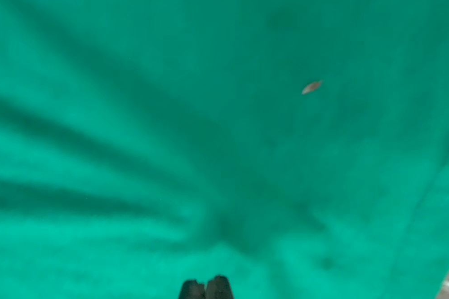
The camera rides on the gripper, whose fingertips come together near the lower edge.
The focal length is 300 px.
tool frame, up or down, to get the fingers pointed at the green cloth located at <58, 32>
Go up.
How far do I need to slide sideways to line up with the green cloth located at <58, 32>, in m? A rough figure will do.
Roughly 0.04 m left.
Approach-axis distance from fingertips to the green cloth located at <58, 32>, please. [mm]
Roughly 25 mm ahead of the tips.
